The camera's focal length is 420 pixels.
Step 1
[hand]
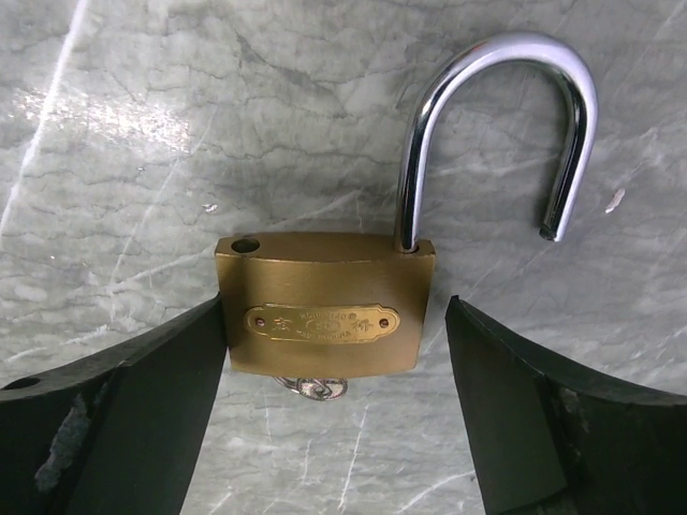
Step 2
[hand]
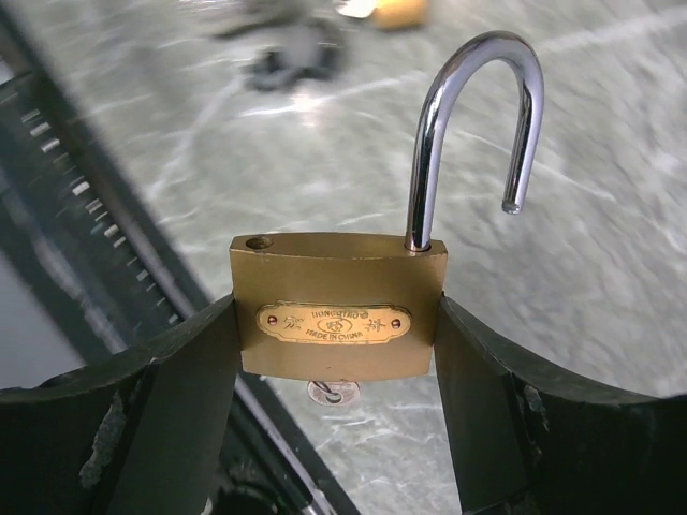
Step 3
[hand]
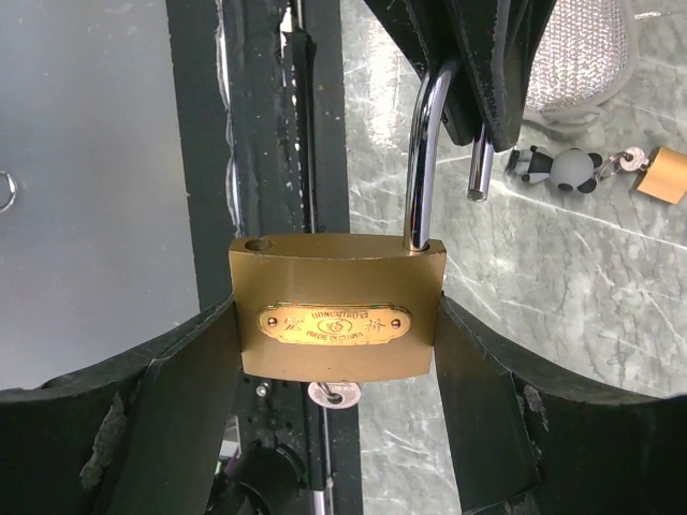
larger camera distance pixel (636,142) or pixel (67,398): pixel (636,142)
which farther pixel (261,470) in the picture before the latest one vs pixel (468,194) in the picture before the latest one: pixel (261,470) in the picture before the latest one
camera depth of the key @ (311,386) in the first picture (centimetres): 16.5
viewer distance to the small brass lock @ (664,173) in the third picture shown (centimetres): 26.7
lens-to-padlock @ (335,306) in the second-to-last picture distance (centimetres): 13.1
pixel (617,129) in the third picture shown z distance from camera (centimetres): 28.1
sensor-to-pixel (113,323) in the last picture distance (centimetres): 44.3
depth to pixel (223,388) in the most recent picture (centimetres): 12.3
